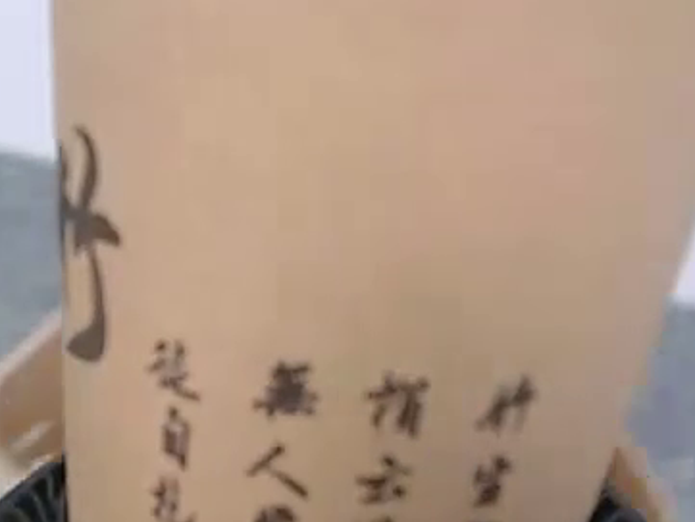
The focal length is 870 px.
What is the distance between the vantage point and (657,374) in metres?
0.453

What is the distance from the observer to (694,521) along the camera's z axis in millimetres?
399

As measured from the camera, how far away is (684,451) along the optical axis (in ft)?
1.390

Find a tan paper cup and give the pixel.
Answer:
(401, 314)

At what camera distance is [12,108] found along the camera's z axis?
44.8cm
